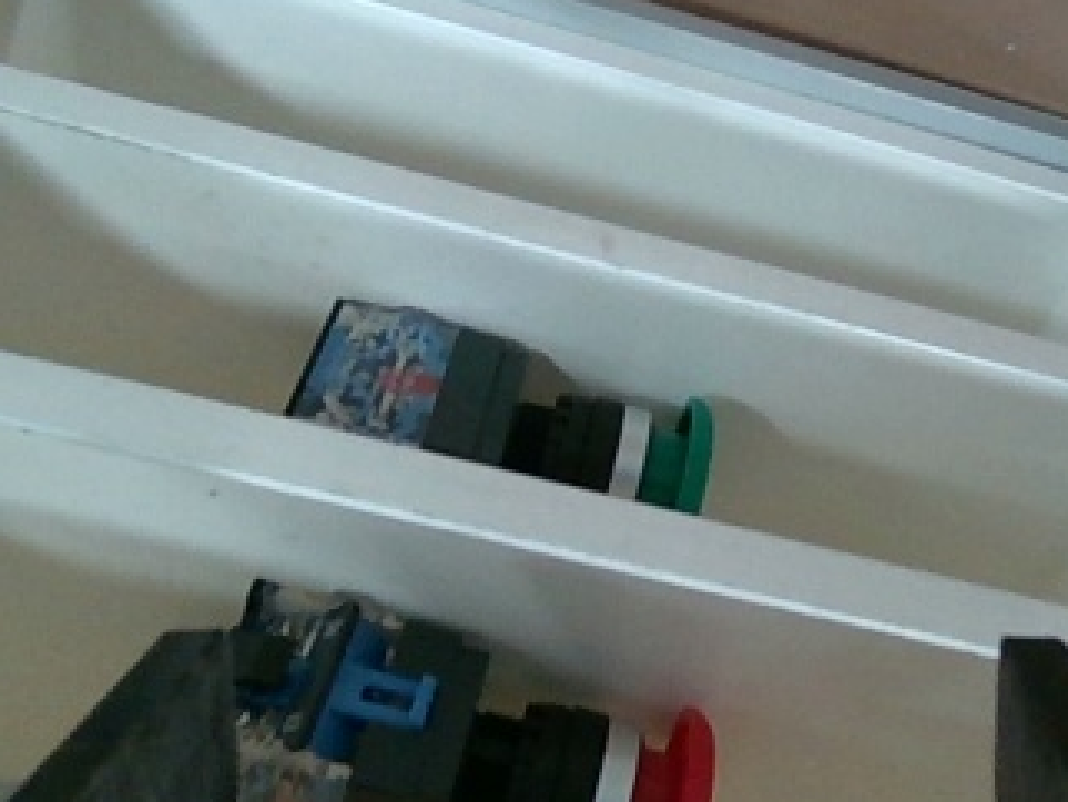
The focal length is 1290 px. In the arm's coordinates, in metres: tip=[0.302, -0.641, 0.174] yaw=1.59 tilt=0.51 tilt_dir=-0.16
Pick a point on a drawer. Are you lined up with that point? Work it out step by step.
Drawer: at (627, 371)
Going straight down, the gripper lands at: (645, 549)
Error right in the image ≈ -0.013 m
Error up in the image ≈ -0.024 m (measured in the arm's xy plane; from this camera angle, the point appears above the landing spot)
Image right, in the arm's axes = (cos(yaw), sin(yaw)) = (cos(1.59), sin(1.59)) = (-0.019, 1.000)
Image up, in the arm's axes = (-sin(yaw), cos(yaw)) = (-1.000, -0.019)
Move = error right * image right + error up * image up = -0.013 * (-0.019, 1.000) + (-0.024) * (-1.000, -0.019) = (0.024, -0.013) m
Goal = tip + move = (0.302, -0.641) + (0.024, -0.013) = (0.326, -0.654) m
Length of the move = sqrt(0.024^2 + (-0.013)^2) = 0.027 m
Lined up (within 0.02 m)? 0.027 >= 0.02, so no
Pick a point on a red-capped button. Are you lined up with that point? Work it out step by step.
Red-capped button: at (494, 780)
Going straight down, the gripper lands at: (645, 549)
Error right in the image ≈ -0.023 m
Error up in the image ≈ -0.039 m
Image right, in the arm's axes = (cos(yaw), sin(yaw)) = (cos(1.59), sin(1.59)) = (-0.019, 1.000)
Image up, in the arm's axes = (-sin(yaw), cos(yaw)) = (-1.000, -0.019)
Move = error right * image right + error up * image up = -0.023 * (-0.019, 1.000) + (-0.039) * (-1.000, -0.019) = (0.039, -0.022) m
Goal = tip + move = (0.302, -0.641) + (0.039, -0.022) = (0.341, -0.663) m
Length of the move = sqrt(0.039^2 + (-0.022)^2) = 0.045 m
Lined up (within 0.02 m)? 0.045 >= 0.02, so no
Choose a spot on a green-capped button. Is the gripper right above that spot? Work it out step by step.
Green-capped button: at (524, 407)
Going straight down, the gripper lands at: (645, 549)
Error right in the image ≈ -0.031 m
Error up in the image ≈ -0.024 m (measured in the arm's xy plane; from this camera angle, the point appears above the landing spot)
Image right, in the arm's axes = (cos(yaw), sin(yaw)) = (cos(1.59), sin(1.59)) = (-0.019, 1.000)
Image up, in the arm's axes = (-sin(yaw), cos(yaw)) = (-1.000, -0.019)
Move = error right * image right + error up * image up = -0.031 * (-0.019, 1.000) + (-0.024) * (-1.000, -0.019) = (0.025, -0.031) m
Goal = tip + move = (0.302, -0.641) + (0.025, -0.031) = (0.327, -0.672) m
Length of the move = sqrt(0.025^2 + (-0.031)^2) = 0.040 m
Lined up (within 0.02 m)? 0.040 >= 0.02, so no
